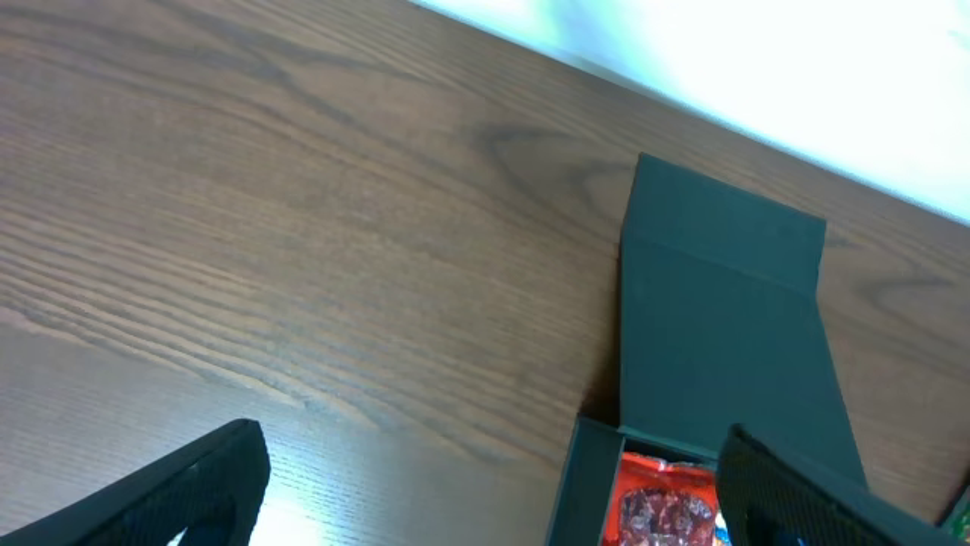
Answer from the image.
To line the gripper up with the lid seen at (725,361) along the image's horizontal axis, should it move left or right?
right

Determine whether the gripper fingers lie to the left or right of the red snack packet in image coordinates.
left

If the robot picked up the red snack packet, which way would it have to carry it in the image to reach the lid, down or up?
up

